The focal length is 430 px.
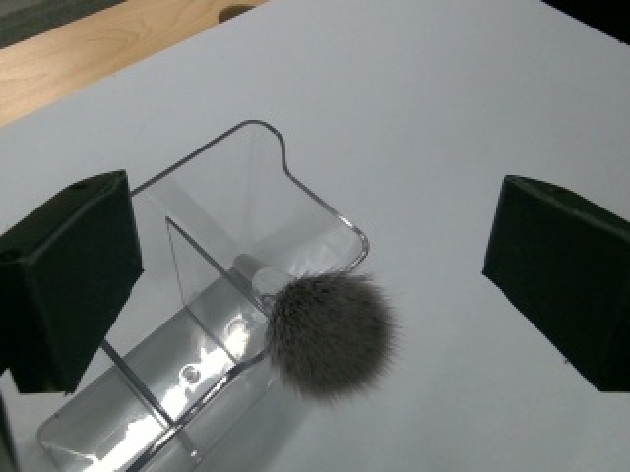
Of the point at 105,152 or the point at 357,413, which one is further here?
the point at 105,152

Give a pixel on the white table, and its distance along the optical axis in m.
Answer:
(483, 118), 0.331 m

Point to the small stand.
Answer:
(197,295)

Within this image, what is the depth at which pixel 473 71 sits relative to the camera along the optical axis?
36.4cm

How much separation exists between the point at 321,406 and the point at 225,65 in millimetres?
248

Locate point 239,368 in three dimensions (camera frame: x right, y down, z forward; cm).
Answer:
(-1.9, 3.3, 10.5)

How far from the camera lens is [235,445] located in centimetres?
18.3

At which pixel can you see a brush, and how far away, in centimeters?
[331, 333], 8.4 centimeters

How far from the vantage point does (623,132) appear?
351 mm

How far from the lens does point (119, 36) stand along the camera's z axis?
346 mm

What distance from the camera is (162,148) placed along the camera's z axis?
0.863 ft

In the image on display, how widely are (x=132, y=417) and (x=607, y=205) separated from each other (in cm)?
32.0

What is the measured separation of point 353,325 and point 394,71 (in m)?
0.305

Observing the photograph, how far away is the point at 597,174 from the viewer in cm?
31.9

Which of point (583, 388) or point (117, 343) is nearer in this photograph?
point (117, 343)

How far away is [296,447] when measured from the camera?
7.38 inches

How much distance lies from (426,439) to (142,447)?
0.126 metres

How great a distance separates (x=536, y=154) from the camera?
1.048 feet

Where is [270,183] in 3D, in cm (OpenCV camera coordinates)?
(-1.7, -2.0, 16.3)

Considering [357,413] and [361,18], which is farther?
[361,18]
